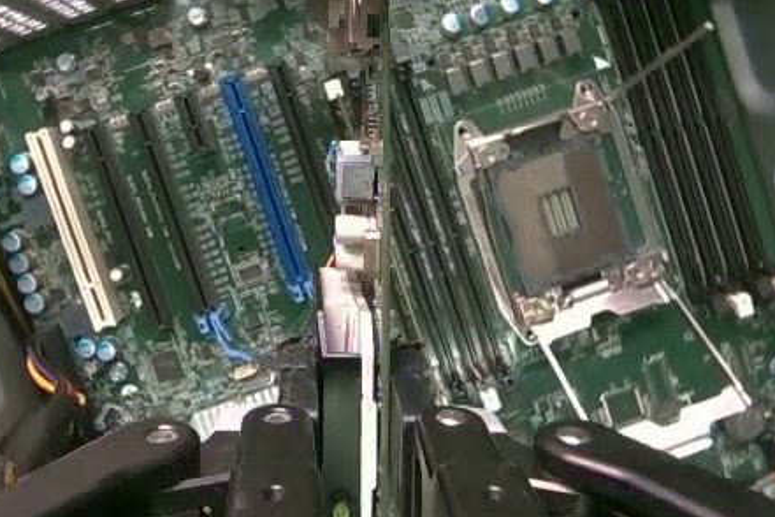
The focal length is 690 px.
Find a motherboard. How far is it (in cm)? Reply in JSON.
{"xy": [580, 220], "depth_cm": 29.8}
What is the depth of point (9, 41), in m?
0.28
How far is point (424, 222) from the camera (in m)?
0.29
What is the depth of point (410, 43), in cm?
29.6
